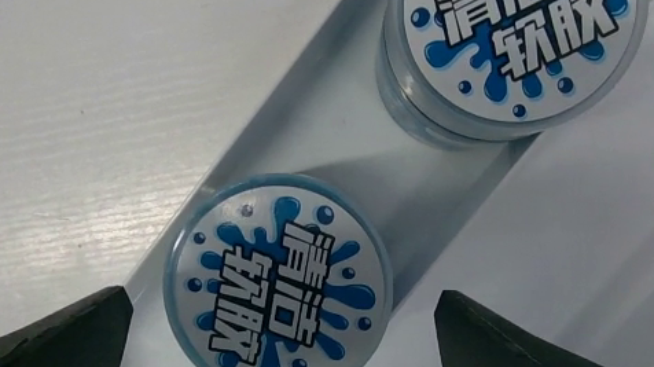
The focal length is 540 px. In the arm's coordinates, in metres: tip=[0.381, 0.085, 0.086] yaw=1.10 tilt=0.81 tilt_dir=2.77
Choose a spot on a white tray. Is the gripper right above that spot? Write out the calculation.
White tray: pixel (618, 265)
Going straight down, the gripper lands at: (279, 303)
Error right in the image ~ 0.123 m
Error up in the image ~ 0.003 m
Image right, in the arm's axes = (cos(yaw), sin(yaw)) = (cos(1.10), sin(1.10)) = (0.454, 0.891)
Image up, in the arm's axes = (-sin(yaw), cos(yaw)) = (-0.891, 0.454)
Move = error right * image right + error up * image up = 0.123 * (0.454, 0.891) + 0.003 * (-0.891, 0.454) = (0.053, 0.111) m
Goal = tip + move = (0.381, 0.085) + (0.053, 0.111) = (0.434, 0.196) m
Length of the move = sqrt(0.053**2 + 0.111**2) = 0.123 m
Lined up (within 0.02 m)? 0.123 >= 0.02, so no
